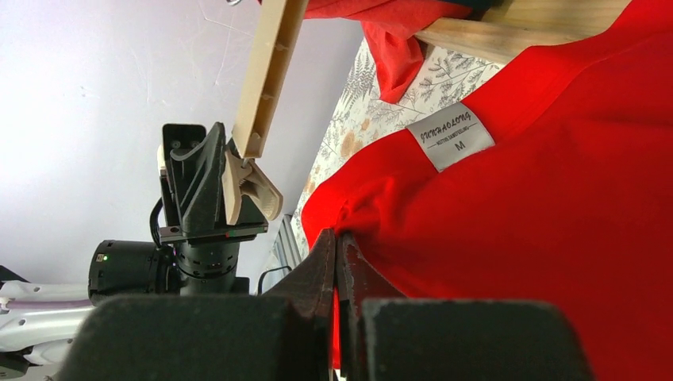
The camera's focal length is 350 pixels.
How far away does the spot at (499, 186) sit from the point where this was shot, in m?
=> 0.149
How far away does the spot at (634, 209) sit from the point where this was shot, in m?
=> 0.134
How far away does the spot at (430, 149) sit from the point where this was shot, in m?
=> 0.163
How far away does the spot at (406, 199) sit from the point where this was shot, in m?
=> 0.147
